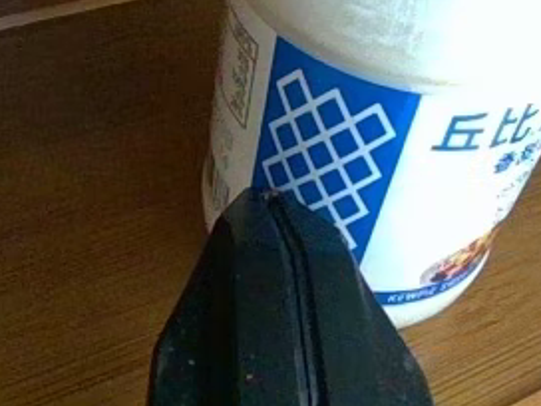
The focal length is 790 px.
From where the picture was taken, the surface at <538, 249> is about 18.7 centimetres away.
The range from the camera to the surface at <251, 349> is 7.5 centimetres.
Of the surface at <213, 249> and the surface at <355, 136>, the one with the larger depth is the surface at <355, 136>.
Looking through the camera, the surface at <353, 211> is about 13.0 centimetres away.
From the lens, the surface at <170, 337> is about 8.2 centimetres away.
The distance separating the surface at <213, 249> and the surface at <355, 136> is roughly 3.5 centimetres.
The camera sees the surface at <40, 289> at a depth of 16.4 centimetres.
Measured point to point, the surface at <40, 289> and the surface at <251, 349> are 10.1 centimetres apart.
